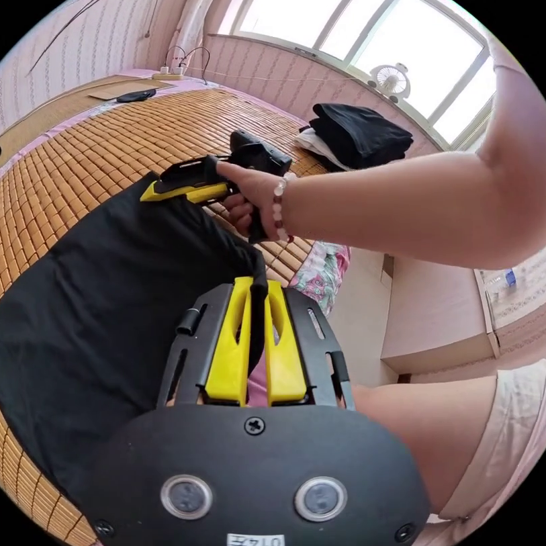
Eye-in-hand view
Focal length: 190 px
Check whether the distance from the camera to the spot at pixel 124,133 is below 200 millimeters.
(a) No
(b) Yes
a

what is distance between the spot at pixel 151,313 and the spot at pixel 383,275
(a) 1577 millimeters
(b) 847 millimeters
a

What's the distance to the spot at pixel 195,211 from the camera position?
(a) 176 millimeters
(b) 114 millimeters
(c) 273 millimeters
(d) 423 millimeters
c

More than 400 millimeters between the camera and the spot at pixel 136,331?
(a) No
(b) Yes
a

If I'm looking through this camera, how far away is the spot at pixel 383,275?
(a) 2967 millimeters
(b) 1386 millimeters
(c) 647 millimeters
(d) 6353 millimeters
b

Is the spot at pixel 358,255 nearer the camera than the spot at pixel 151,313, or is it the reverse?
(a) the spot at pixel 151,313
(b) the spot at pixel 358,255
a

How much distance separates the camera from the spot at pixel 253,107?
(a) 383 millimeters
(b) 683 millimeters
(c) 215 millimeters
b

